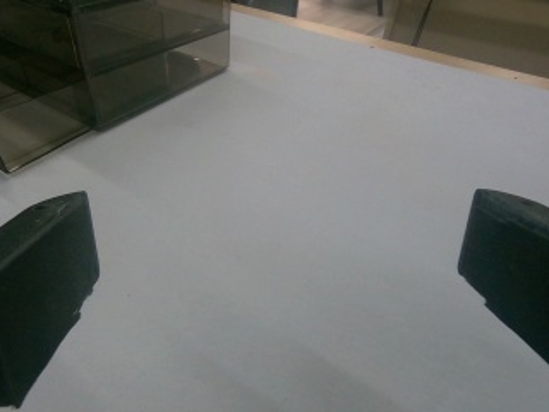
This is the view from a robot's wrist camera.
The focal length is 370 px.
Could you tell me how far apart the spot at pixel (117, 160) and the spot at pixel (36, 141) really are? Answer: roughly 4.2 centimeters
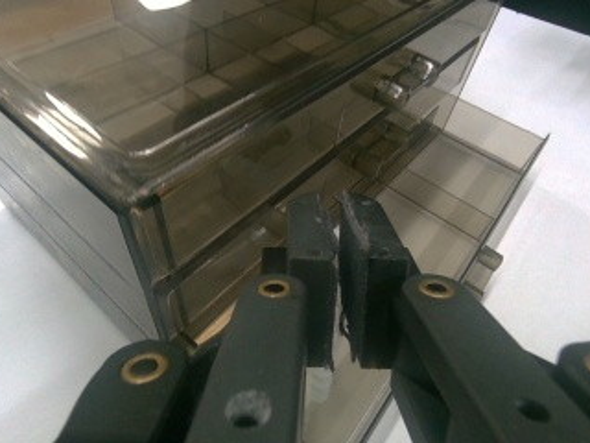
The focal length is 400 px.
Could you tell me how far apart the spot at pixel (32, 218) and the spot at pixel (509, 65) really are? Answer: roughly 38.8 centimeters
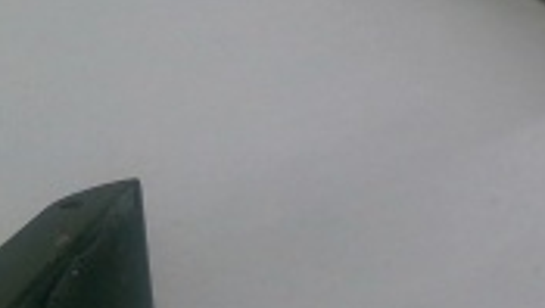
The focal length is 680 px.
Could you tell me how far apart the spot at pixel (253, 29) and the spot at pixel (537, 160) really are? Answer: roughly 9.1 centimeters
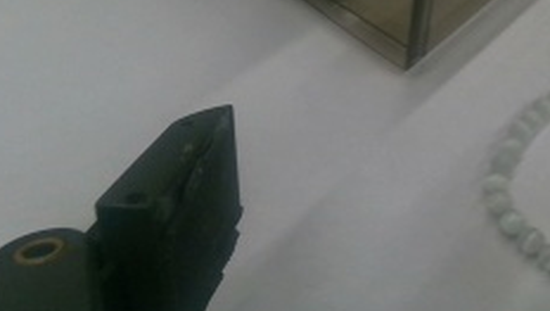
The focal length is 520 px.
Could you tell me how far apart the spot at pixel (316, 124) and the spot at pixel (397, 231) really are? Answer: roughly 3.8 centimeters
